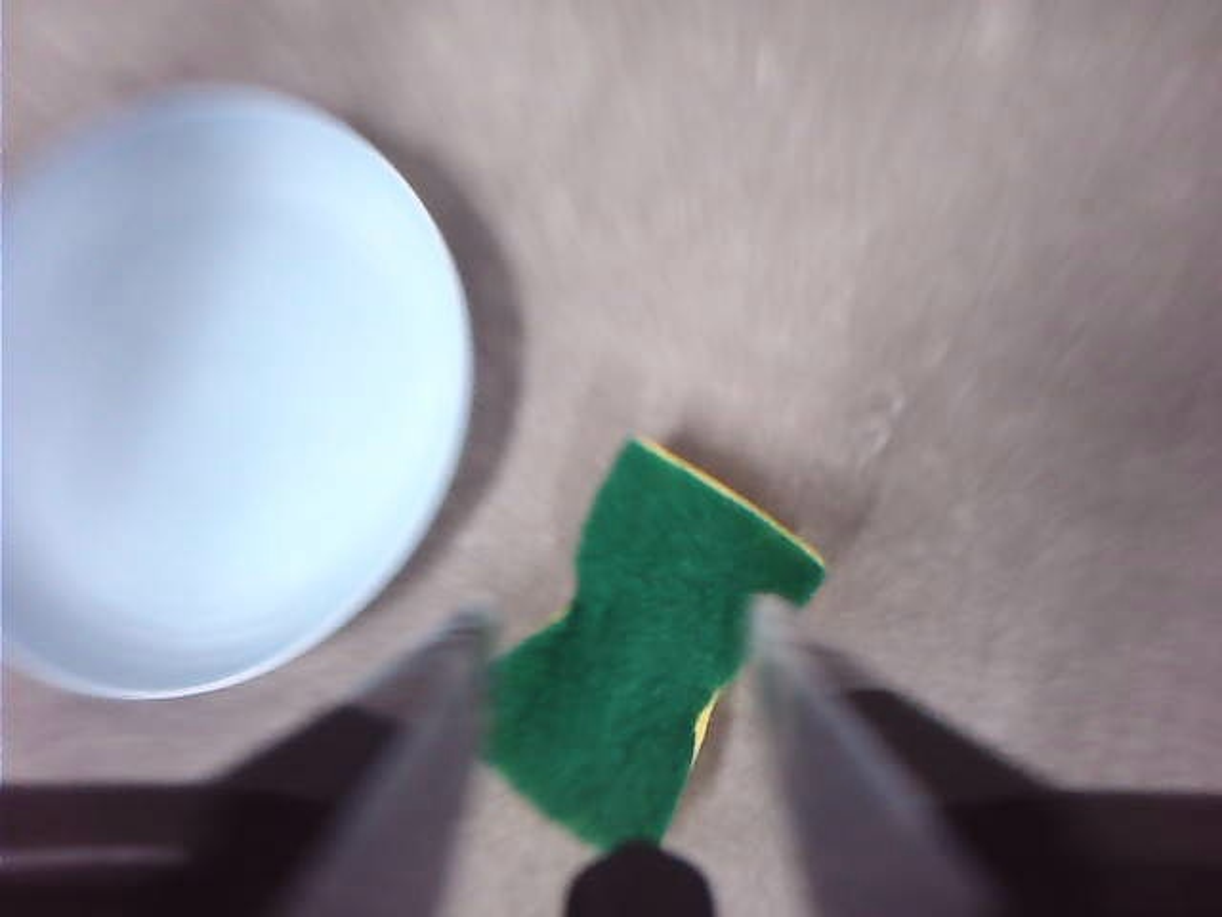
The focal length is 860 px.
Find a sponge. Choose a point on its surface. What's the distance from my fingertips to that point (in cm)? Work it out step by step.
Where the fingertips would meet: pixel (625, 621), depth ~ 13.4 cm
Sponge: pixel (604, 698), depth ~ 23.7 cm
Forward = object depth - fingertip depth = 23.7 - 13.4 = 10.3 cm
Right of the fingertips ~ -0.6 cm
Down from the fingertips ~ 4.1 cm
Distance = sqrt(forward**2 + right**2 + down**2) = sqrt(10.3**2 + (-0.6)**2 + 4.1**2) = 11.1 cm
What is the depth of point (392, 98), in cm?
32.6
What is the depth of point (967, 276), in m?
0.28
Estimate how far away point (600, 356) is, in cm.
29.4
